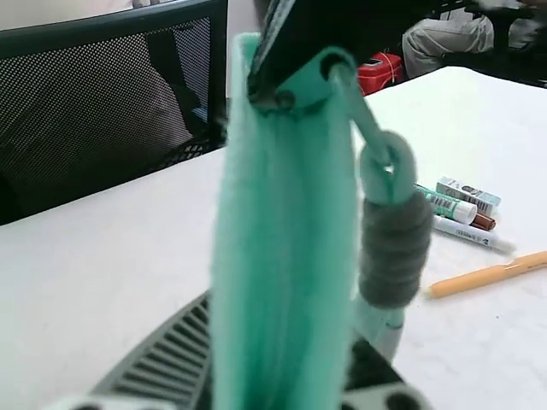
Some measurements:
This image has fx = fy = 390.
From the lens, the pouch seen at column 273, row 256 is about 12 cm away.
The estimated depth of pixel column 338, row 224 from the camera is 11 cm.
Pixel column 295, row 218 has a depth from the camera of 12 cm.
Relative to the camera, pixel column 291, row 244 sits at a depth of 12 cm.
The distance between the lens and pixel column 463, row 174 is 37 cm.
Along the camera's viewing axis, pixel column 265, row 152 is 11 cm out.
